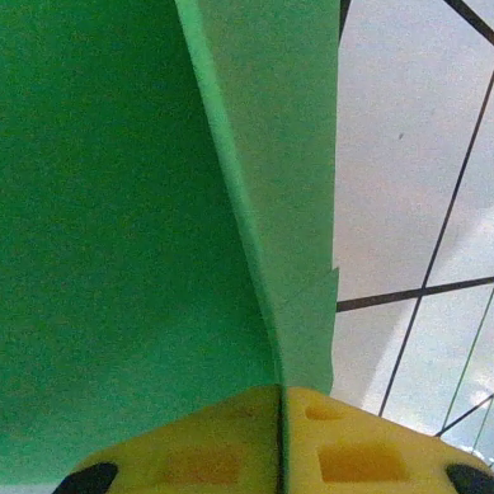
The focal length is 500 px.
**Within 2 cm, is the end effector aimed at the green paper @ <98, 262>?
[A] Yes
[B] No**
[B] No

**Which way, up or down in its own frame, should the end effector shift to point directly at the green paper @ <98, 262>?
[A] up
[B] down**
[A] up

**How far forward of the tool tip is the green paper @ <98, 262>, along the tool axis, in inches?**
0.3 in

